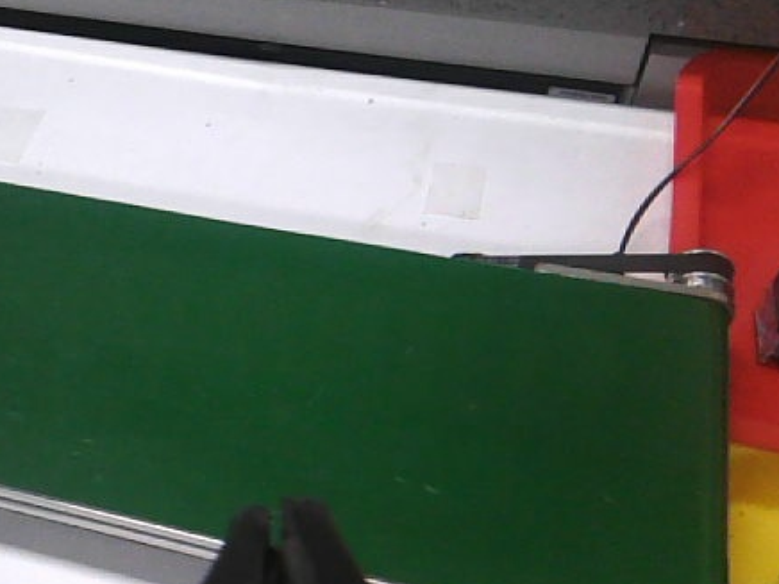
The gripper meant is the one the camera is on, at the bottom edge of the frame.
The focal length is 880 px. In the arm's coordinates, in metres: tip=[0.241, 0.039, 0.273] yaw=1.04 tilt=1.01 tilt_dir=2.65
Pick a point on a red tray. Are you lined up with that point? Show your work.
Red tray: pixel (747, 202)
Going straight down, the gripper lands: below the image
Gap right in the image: about 0.232 m
Gap up in the image: about 0.293 m
Image right, in the arm's axes = (cos(yaw), sin(yaw)) = (cos(1.04), sin(1.04)) = (0.506, 0.862)
Image up, in the arm's axes = (-sin(yaw), cos(yaw)) = (-0.862, 0.506)
Move = gap right * image right + gap up * image up = 0.232 * (0.506, 0.862) + 0.293 * (-0.862, 0.506) = (-0.135, 0.348) m
New position = tip + move = (0.241, 0.039) + (-0.135, 0.348) = (0.106, 0.387) m
Distance to move = sqrt((-0.135)^2 + 0.348^2) = 0.373 m
Lined up (within 0.02 m)? 0.373 >= 0.02, so no
